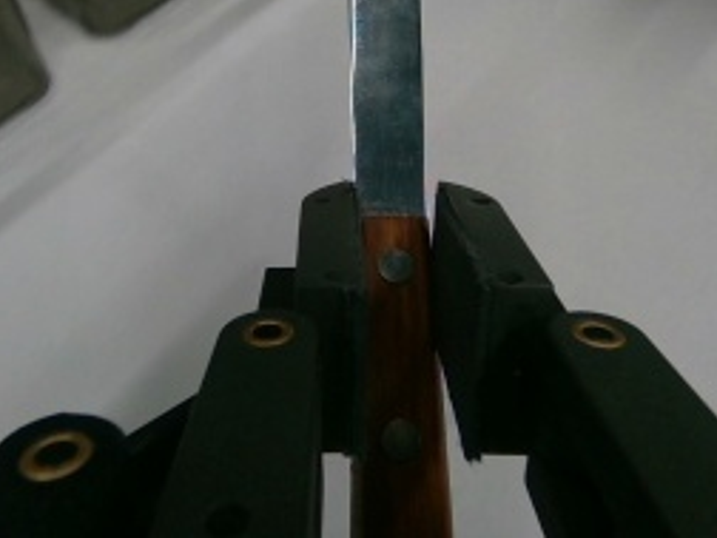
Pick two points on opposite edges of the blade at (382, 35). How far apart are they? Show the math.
Real size ≈ 1.2 cm
Edge pixels: (352, 36), (420, 34)
Size in the image = sqrt((420 - 352)^2 + (36 - 34)^2) = 68 px
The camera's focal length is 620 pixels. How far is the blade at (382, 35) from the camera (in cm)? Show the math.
Depth = focal length * real size / size in the image = 620 * 1.2 / 68 = 10.9 cm
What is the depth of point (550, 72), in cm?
22.8
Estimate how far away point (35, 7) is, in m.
0.230
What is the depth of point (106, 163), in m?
0.194
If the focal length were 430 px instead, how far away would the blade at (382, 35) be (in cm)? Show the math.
Depth = focal length * real size / size in the image = 430 * 1.2 / 68 = 7.6 cm
